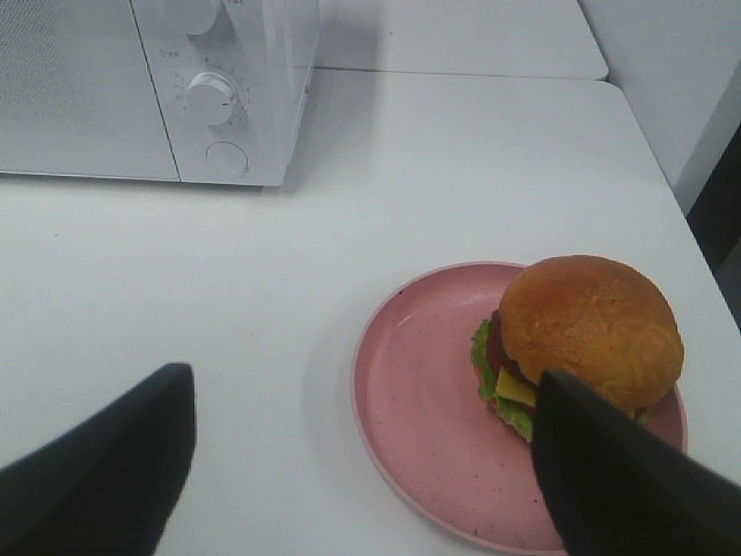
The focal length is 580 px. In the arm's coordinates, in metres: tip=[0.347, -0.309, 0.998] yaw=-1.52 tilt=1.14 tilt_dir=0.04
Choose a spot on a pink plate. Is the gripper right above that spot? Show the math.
Pink plate: at (428, 393)
Where the gripper would land: below the picture
Error right in the picture ≈ 0.050 m
Error up in the picture ≈ 0.140 m
Picture right, in the arm's axes = (cos(yaw), sin(yaw)) = (cos(-1.52), sin(-1.52)) = (0.051, -0.999)
Picture up, in the arm's axes = (-sin(yaw), cos(yaw)) = (0.999, 0.051)
Move = error right × picture right + error up × picture up = 0.050 × (0.051, -0.999) + 0.140 × (0.999, 0.051) = (0.142, -0.043) m
Goal = tip + move = (0.347, -0.309) + (0.142, -0.043) = (0.489, -0.352) m
Length of the move = √(0.142² + (-0.043)²) = 0.148 m
Lined up (within 0.02 m)? 0.148 ≥ 0.02, so no
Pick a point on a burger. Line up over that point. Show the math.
Burger: at (592, 329)
Where the gripper would land: below the picture
Error right in the picture ≈ 0.125 m
Error up in the picture ≈ 0.126 m
Picture right, in the arm's axes = (cos(yaw), sin(yaw)) = (cos(-1.52), sin(-1.52)) = (0.051, -0.999)
Picture up, in the arm's axes = (-sin(yaw), cos(yaw)) = (0.999, 0.051)
Move = error right × picture right + error up × picture up = 0.125 × (0.051, -0.999) + 0.126 × (0.999, 0.051) = (0.132, -0.118) m
Goal = tip + move = (0.347, -0.309) + (0.132, -0.118) = (0.479, -0.427) m
Length of the move = √(0.132² + (-0.118)²) = 0.177 m
Lined up before moving (within 0.02 m)? 0.177 ≥ 0.02, so no
